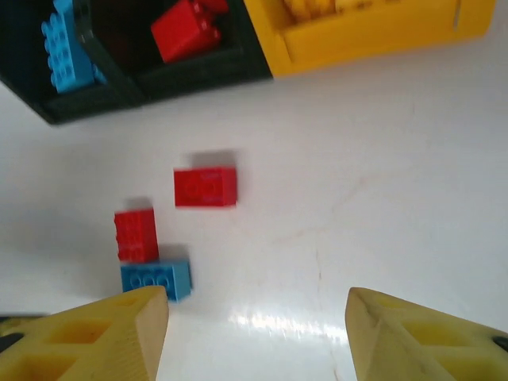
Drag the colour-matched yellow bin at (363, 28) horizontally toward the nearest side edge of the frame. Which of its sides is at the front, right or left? Right.
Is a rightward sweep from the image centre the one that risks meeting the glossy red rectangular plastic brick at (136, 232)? No.
